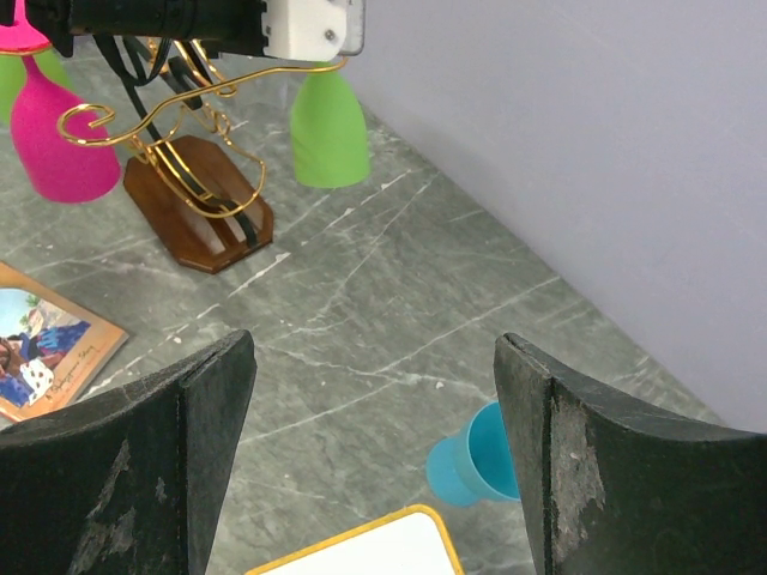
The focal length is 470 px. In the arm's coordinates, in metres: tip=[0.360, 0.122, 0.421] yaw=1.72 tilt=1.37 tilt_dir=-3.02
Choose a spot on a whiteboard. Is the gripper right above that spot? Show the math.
Whiteboard: pixel (409, 542)
Going straight down, the gripper lands at: (326, 476)
Error right in the picture ≈ 0.066 m
Error up in the picture ≈ -0.061 m
Picture right, in the arm's axes = (cos(yaw), sin(yaw)) = (cos(1.72), sin(1.72)) = (-0.149, 0.989)
Picture up, in the arm's axes = (-sin(yaw), cos(yaw)) = (-0.989, -0.149)
Move = error right × picture right + error up × picture up = 0.066 × (-0.149, 0.989) + (-0.061) × (-0.989, -0.149) = (0.050, 0.074) m
Goal = tip + move = (0.360, 0.122) + (0.050, 0.074) = (0.410, 0.196) m
Length of the move = √(0.050² + 0.074²) = 0.089 m
Lined up (within 0.02 m)? 0.089 ≥ 0.02, so no
